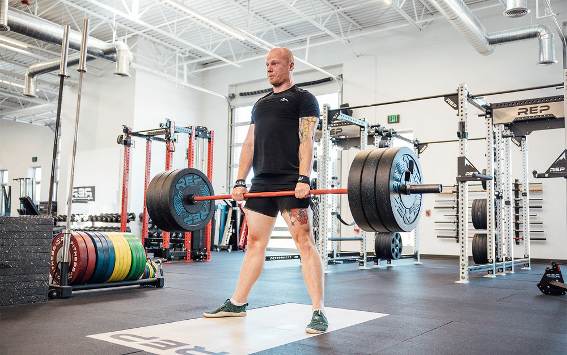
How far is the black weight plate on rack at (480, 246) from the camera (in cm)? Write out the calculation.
Edge pixels: (479, 233), (480, 264)
Real size ~ 33.8 cm
Apparent size = sqrt((480 - 479)**2 + (264 - 233)**2) = 31 px
Focal length ~ 470 px
Distance from the camera = focal length * real size / apparent size = 470 * 33.8 / 31 = 512.5 cm
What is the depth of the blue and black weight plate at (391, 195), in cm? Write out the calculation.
Edge pixels: (399, 147), (397, 231)
Real size ~ 35.9 cm
Apparent size = sqrt((399 - 397)**2 + (231 - 147)**2) = 84 px
Distance from the camera = focal length * real size / apparent size = 470 * 35.9 / 84 = 200.9 cm
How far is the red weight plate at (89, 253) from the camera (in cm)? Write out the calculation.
Edge pixels: (83, 232), (87, 283)
Real size ~ 34.6 cm
Apparent size = sqrt((87 - 83)**2 + (283 - 232)**2) = 51 px
Distance from the camera = focal length * real size / apparent size = 470 * 34.6 / 51 = 318.9 cm
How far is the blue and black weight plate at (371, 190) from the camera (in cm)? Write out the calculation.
Edge pixels: (374, 149), (375, 231)
Real size ~ 34.3 cm
Apparent size = sqrt((375 - 374)**2 + (231 - 149)**2) = 82 px
Distance from the camera = focal length * real size / apparent size = 470 * 34.3 / 82 = 196.6 cm
